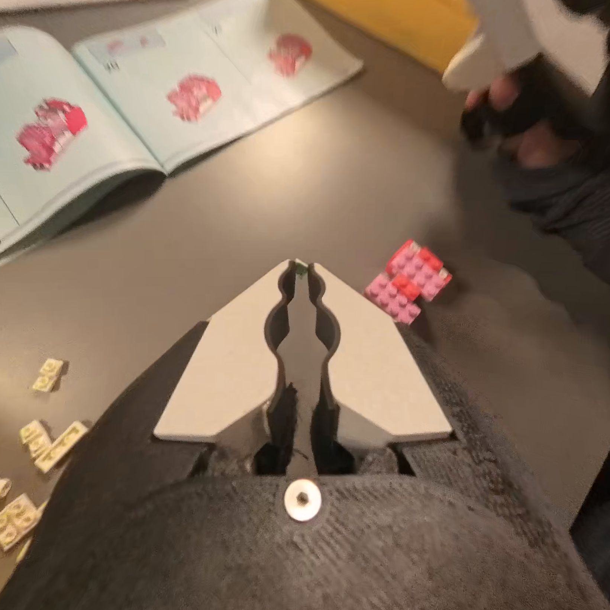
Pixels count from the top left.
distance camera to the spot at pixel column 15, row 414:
16.4 centimeters.
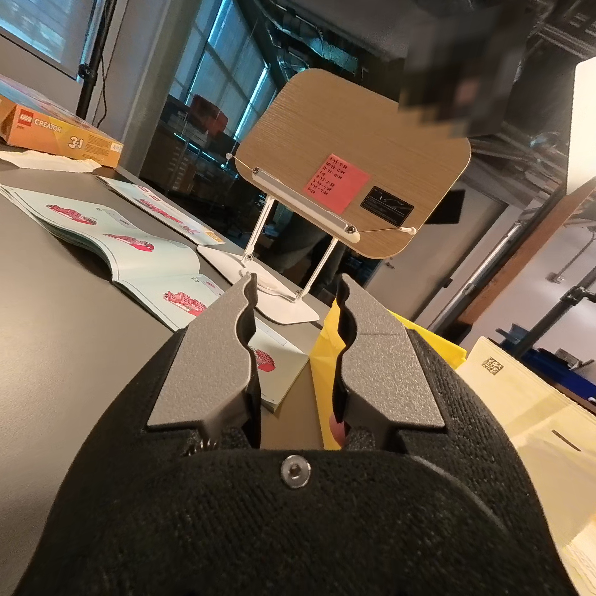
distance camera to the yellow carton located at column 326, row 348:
27.9 centimeters.
